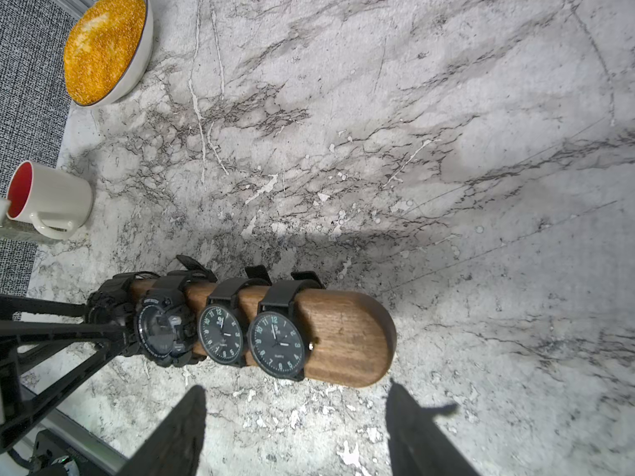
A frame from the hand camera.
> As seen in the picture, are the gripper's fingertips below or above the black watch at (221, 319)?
below
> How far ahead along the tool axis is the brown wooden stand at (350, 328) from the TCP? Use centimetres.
6.1 cm
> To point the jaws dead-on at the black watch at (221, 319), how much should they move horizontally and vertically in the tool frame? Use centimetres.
5.3 cm to the left / 4.2 cm down
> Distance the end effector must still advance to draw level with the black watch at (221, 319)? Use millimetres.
88 mm
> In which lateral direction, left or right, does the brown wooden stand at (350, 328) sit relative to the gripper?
right
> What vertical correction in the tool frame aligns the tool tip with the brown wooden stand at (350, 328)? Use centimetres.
2.4 cm down
